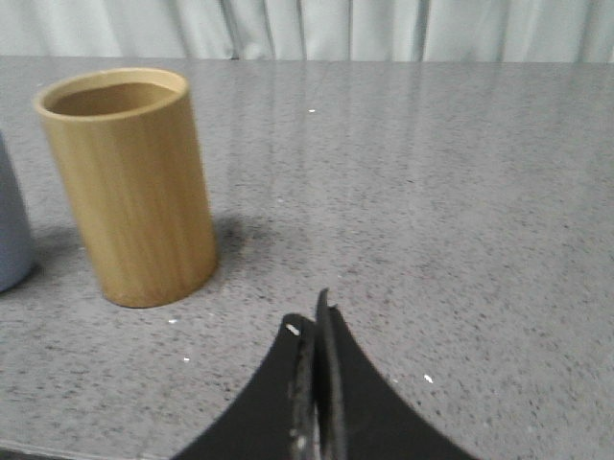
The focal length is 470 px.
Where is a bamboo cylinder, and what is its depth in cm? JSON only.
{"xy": [118, 125], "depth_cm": 23.7}
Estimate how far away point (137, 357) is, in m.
0.269
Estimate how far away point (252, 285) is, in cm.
31.6
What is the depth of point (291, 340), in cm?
9.6
